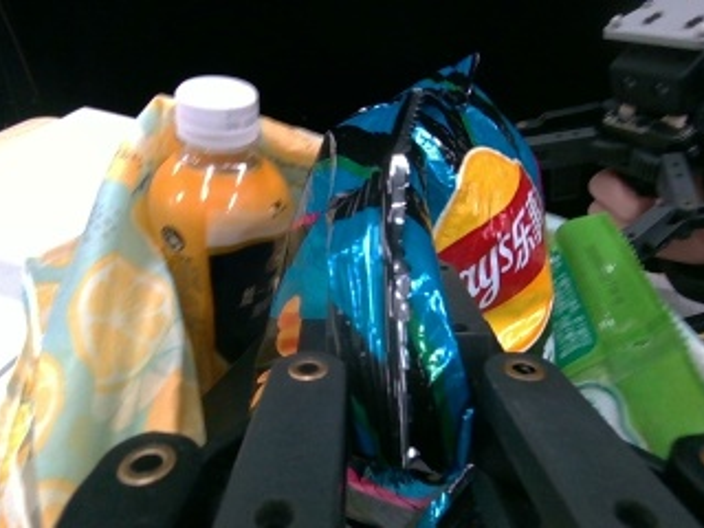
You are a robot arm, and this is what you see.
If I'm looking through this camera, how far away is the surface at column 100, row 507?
~0.05 metres
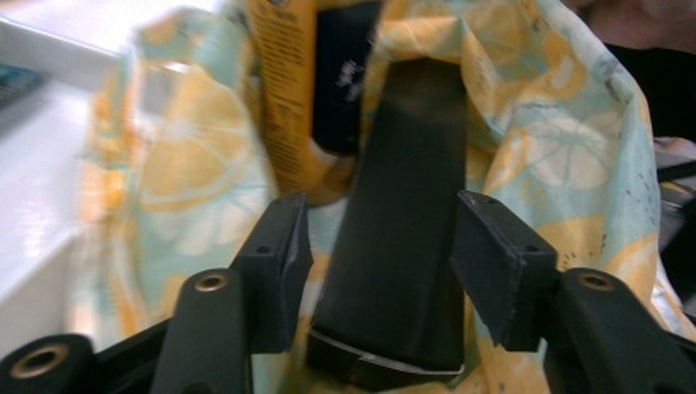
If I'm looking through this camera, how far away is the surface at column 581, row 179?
~0.17 metres
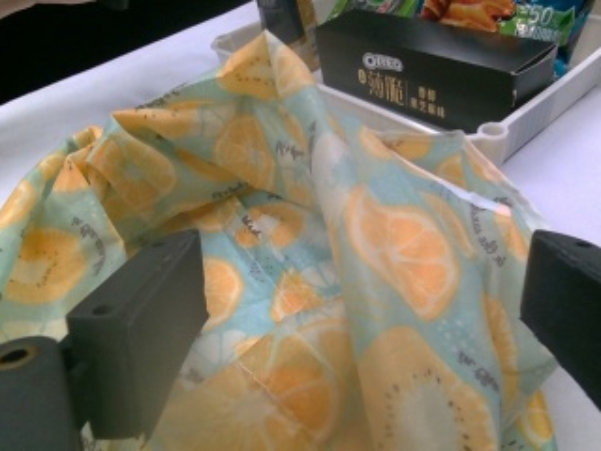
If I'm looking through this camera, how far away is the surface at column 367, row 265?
~0.09 metres
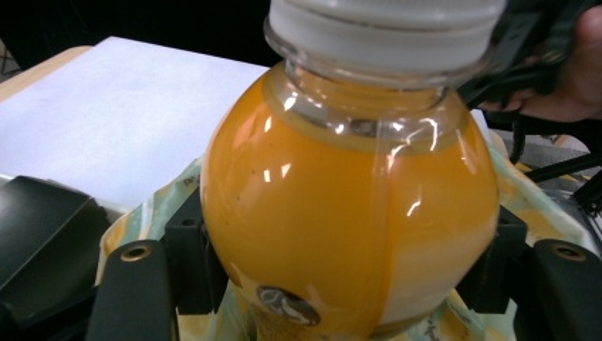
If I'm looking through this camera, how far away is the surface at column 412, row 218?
~0.06 metres
